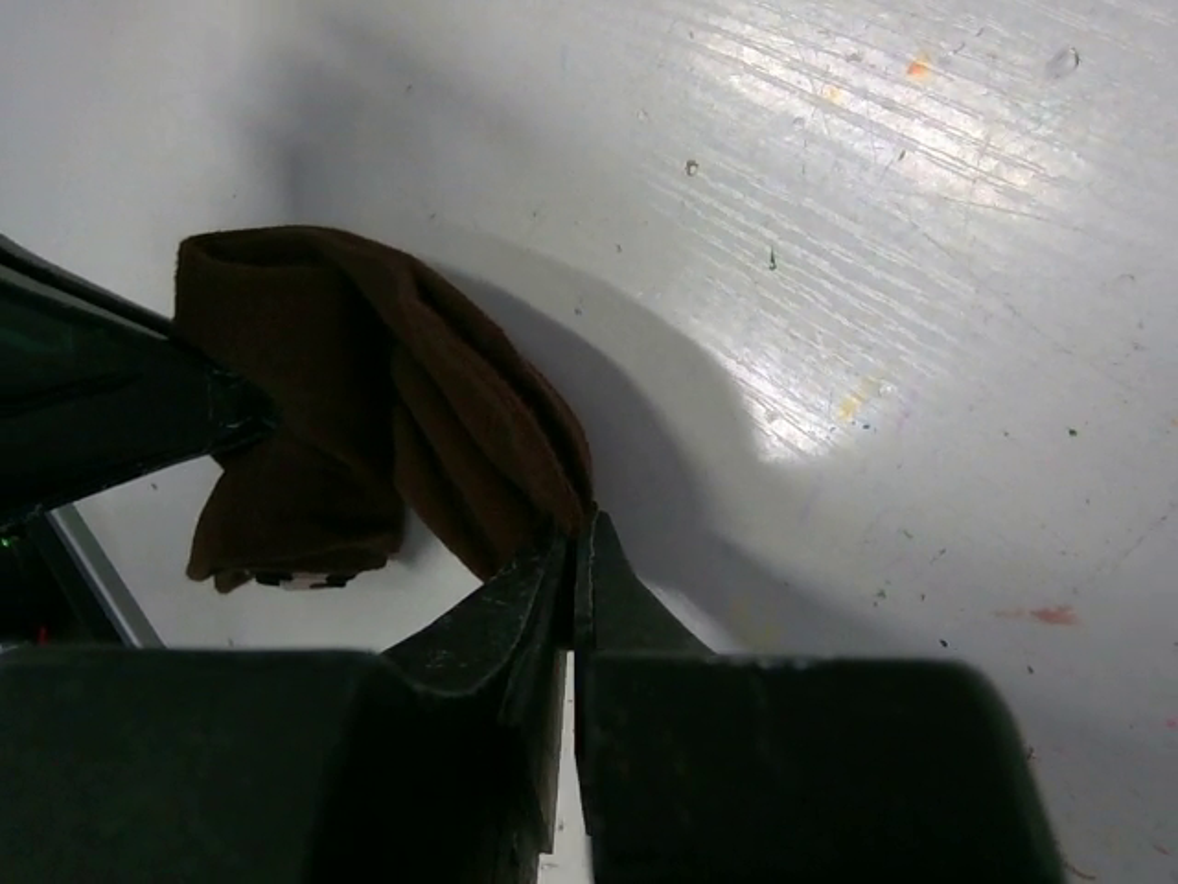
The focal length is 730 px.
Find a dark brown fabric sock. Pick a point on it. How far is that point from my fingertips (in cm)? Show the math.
Where the fingertips would meet: at (578, 528), depth: about 14.9 cm
Dark brown fabric sock: at (411, 404), depth: about 17.6 cm
Forward = object depth - fingertip depth = 17.6 - 14.9 = 2.7 cm
Right of the fingertips: about -4.2 cm
Down from the fingertips: about -2.7 cm
Distance = sqrt(forward^2 + right^2 + down^2) = sqrt(2.7^2 + (-4.2)^2 + (-2.7)^2) = 5.7 cm
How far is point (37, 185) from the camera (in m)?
0.33
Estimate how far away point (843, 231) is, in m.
0.13
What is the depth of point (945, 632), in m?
0.13
